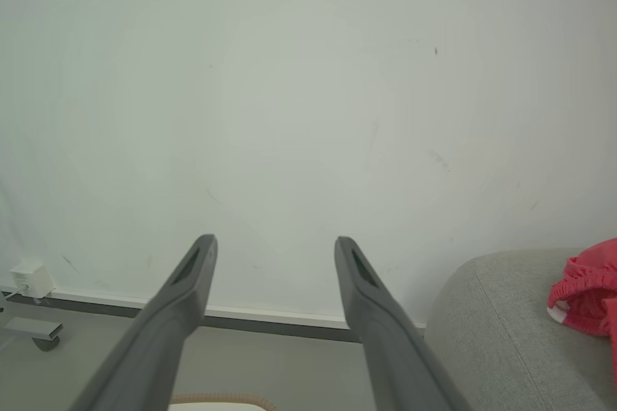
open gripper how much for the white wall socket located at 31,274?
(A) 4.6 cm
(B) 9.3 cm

B

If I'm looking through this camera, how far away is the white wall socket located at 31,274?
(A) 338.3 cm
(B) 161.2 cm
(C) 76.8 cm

C

